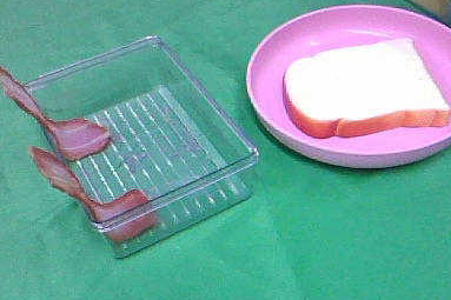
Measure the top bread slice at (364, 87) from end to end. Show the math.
Physical span ≈ 13.2 cm
Edge pixels: (283, 97), (433, 80)
Span in the image = √((433 - 283)² + (97 - 80)²) = 151 px
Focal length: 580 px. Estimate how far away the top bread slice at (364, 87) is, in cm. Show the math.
Depth = focal length · physical span / span in the image = 580 · 13.2 / 151 = 50.7 cm
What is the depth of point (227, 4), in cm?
65.8
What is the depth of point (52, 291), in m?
0.422
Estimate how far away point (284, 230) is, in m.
0.445
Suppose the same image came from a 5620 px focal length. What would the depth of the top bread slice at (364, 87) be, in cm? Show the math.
Depth = focal length · physical span / span in the image = 5620 · 13.2 / 151 = 491.3 cm
